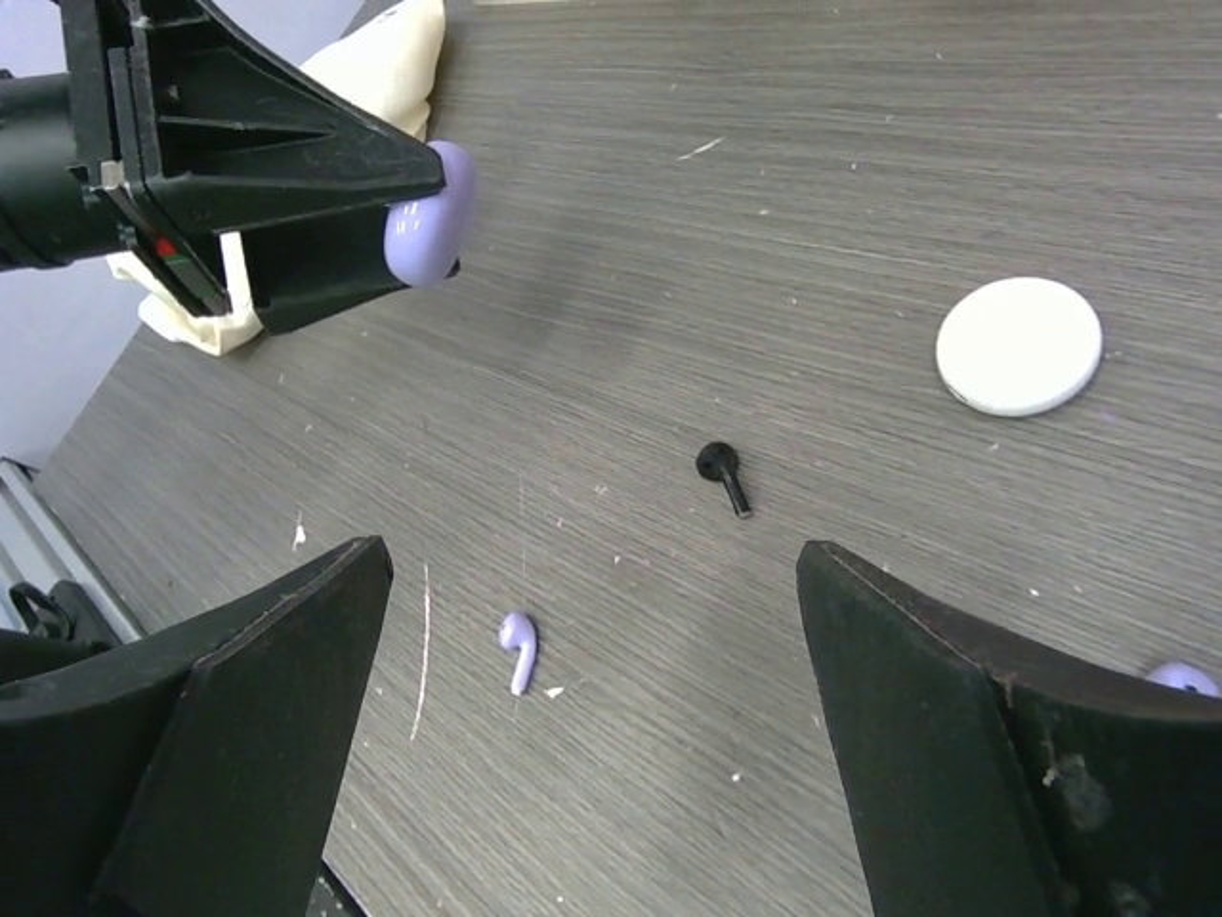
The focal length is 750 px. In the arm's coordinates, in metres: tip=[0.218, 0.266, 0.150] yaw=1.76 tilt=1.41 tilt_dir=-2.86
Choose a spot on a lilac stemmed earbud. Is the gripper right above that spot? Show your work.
Lilac stemmed earbud: pixel (520, 635)
Going straight down, the gripper lands at: (782, 693)
Gap right in the image ≈ -0.102 m
Gap up in the image ≈ 0.032 m
Image right, in the arm's axes = (cos(yaw), sin(yaw)) = (cos(1.76), sin(1.76)) = (-0.188, 0.982)
Image up, in the arm's axes = (-sin(yaw), cos(yaw)) = (-0.982, -0.188)
Move = gap right × image right + gap up × image up = -0.102 × (-0.188, 0.982) + 0.032 × (-0.982, -0.188) = (-0.012, -0.106) m
Target = tip + move = (0.218, 0.266) + (-0.012, -0.106) = (0.206, 0.160) m
Distance to move = √((-0.012)² + (-0.106)²) = 0.107 m
Lined up (within 0.02 m)? 0.107 ≥ 0.02, so no
